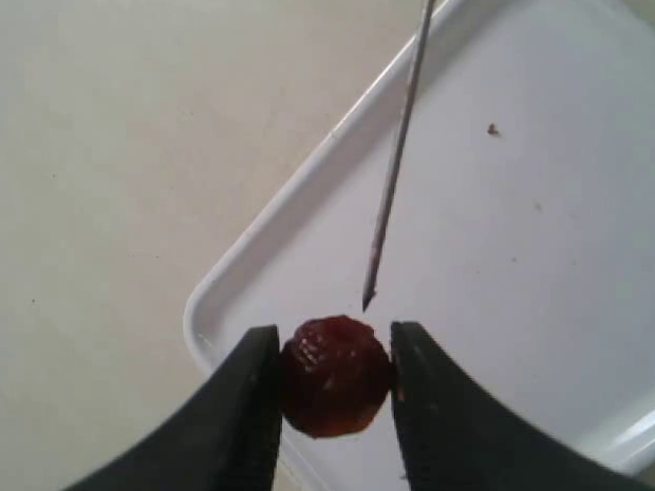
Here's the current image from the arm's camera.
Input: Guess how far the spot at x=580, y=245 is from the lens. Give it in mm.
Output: 222 mm.
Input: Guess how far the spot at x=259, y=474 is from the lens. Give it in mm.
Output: 99 mm.
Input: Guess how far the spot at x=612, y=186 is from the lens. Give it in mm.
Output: 215 mm.
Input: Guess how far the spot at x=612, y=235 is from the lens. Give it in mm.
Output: 217 mm.
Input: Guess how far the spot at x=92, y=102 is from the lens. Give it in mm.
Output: 304 mm.
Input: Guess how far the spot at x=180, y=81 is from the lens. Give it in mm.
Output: 281 mm.
